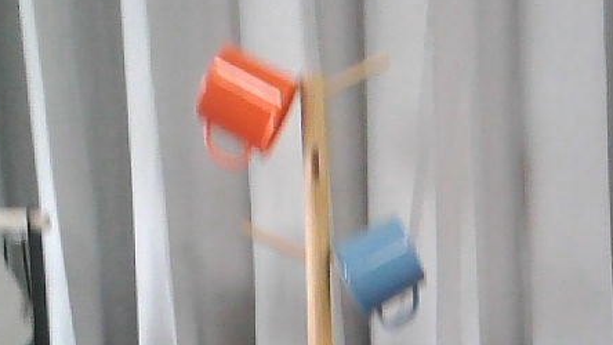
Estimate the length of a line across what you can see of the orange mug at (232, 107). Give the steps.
Actual size ~ 7.5 cm
Edge pixels: (201, 92), (277, 130)
Size in pixels = sqrt((277 - 201)**2 + (130 - 92)**2) = 85 px
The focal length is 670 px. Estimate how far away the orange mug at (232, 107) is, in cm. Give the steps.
Distance from the camera = focal length * actual size / size in pixels = 670 * 7.5 / 85 = 59.1 cm
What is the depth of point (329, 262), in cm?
61.1
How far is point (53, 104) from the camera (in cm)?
75.7
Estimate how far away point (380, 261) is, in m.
0.587
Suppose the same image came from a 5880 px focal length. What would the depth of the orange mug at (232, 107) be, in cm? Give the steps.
Distance from the camera = focal length * actual size / size in pixels = 5880 * 7.5 / 85 = 518.8 cm
